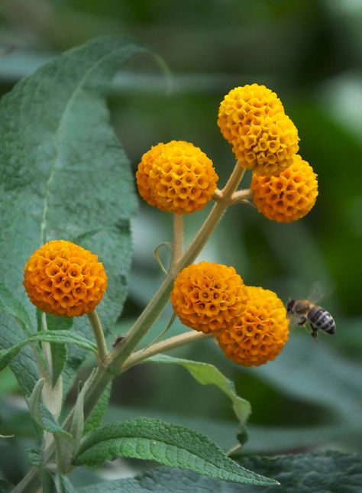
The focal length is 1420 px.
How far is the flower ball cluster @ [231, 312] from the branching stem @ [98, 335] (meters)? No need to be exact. 0.03 meters or so.
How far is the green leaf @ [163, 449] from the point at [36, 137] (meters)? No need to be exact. 0.12 meters or so.
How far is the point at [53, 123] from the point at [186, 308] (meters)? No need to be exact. 0.11 meters or so.
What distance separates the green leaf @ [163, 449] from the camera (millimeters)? Somewhere near 321 millimeters.
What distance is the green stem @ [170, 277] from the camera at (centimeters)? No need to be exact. 33 centimeters from the camera.
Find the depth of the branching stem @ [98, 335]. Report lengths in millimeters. Somewhere near 334 millimeters.
